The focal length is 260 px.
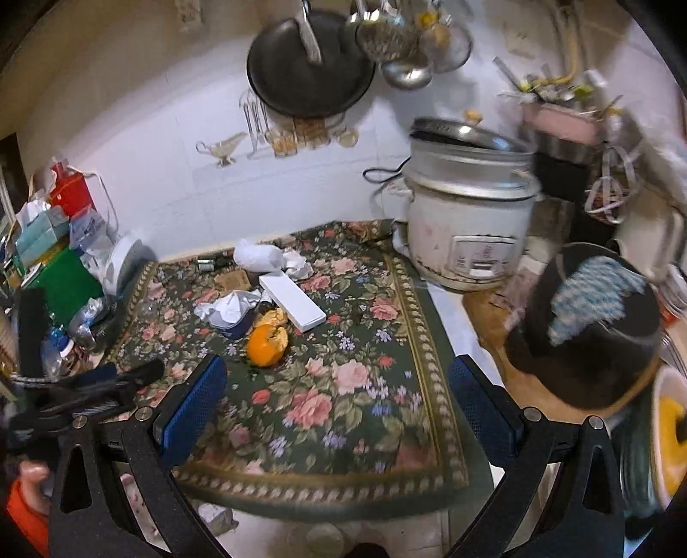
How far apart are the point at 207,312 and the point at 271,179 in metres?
0.322

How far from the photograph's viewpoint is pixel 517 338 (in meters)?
0.306

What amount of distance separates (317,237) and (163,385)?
1.558ft

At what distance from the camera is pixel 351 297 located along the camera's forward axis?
492 mm

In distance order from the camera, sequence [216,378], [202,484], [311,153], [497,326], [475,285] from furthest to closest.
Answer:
[311,153] → [475,285] → [497,326] → [202,484] → [216,378]

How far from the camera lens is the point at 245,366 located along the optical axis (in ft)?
1.305

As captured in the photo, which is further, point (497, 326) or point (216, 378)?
point (497, 326)

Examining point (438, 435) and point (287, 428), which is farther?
point (287, 428)

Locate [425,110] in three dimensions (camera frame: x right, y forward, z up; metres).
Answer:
(0.188, 0.449, 0.366)

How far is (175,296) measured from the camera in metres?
0.585

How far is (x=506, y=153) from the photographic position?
0.902 ft

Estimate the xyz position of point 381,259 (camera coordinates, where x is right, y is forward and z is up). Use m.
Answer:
(0.099, 0.567, 0.054)

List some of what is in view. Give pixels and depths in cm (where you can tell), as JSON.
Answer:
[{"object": "black pot", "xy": [588, 326]}, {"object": "pan", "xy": [309, 65], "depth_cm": 33.7}, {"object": "peel", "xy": [266, 339], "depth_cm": 38.1}, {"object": "cloth", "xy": [344, 386], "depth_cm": 34.9}, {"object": "green box", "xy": [65, 275]}, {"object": "white rice cooker", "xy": [468, 215], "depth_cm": 34.0}]

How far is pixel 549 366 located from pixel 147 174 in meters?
0.896

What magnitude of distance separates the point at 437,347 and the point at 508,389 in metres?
0.131

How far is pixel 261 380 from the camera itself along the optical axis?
375 mm

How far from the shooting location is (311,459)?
272mm

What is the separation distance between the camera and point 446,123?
309mm
